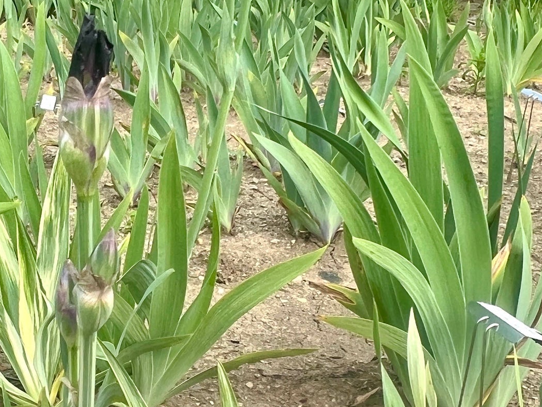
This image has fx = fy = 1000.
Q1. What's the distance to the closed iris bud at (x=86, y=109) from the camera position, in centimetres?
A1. About 95.2 cm

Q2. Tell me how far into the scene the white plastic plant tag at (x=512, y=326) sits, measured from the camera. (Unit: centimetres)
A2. About 96.9 cm

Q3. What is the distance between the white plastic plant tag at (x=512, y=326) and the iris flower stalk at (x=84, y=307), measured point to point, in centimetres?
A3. About 41.4 cm

